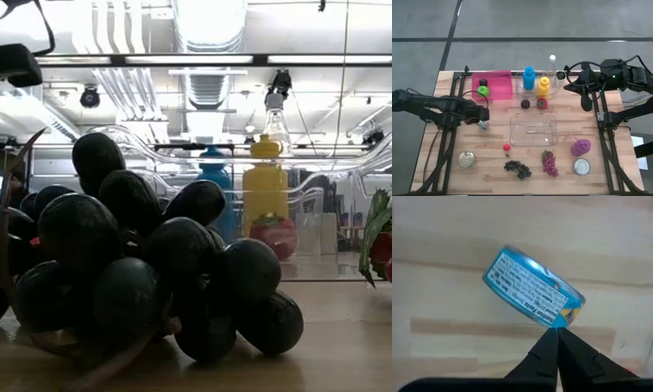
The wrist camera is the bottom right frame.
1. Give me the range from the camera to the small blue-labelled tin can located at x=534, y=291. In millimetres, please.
134 mm
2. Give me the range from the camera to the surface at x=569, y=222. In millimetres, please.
207 mm
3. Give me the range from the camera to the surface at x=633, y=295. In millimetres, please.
239 mm
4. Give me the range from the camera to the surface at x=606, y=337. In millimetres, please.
248 mm
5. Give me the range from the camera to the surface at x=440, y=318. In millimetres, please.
217 mm
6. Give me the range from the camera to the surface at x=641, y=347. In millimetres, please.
260 mm
